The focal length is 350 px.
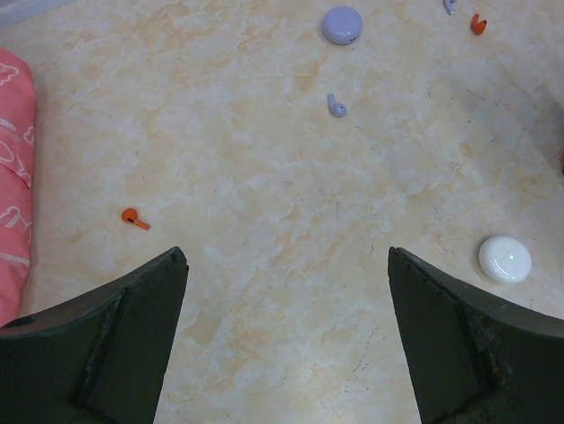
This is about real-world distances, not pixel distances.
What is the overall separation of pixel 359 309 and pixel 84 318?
0.31m

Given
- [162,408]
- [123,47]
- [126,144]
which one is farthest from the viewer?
[123,47]

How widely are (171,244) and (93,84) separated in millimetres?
228

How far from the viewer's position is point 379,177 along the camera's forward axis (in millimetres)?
390

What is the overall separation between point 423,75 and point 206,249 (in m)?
0.33

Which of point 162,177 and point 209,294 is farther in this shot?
point 162,177

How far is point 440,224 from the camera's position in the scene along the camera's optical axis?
1.228ft

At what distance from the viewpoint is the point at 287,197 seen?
384 millimetres

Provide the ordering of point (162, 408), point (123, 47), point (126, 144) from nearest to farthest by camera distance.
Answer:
1. point (162, 408)
2. point (126, 144)
3. point (123, 47)

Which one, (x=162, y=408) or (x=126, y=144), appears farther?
(x=126, y=144)

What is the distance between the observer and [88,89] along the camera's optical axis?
0.42 metres

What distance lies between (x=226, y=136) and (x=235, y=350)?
232mm

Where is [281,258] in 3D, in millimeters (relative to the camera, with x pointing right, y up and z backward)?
(0, -49, -366)

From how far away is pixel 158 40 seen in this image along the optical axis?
44.4 centimetres

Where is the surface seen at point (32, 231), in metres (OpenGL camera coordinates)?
(-0.269, -0.021, -0.376)

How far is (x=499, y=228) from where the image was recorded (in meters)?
0.37

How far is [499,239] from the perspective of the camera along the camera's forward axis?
35.1 centimetres

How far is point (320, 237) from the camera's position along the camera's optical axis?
37.1 centimetres

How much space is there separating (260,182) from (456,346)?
0.32 metres

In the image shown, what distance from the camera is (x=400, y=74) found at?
427 millimetres

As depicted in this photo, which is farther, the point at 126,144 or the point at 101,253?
the point at 126,144

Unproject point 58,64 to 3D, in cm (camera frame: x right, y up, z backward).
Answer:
(-27.9, 18.3, -43.5)

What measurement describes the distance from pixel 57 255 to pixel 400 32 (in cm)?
48.3
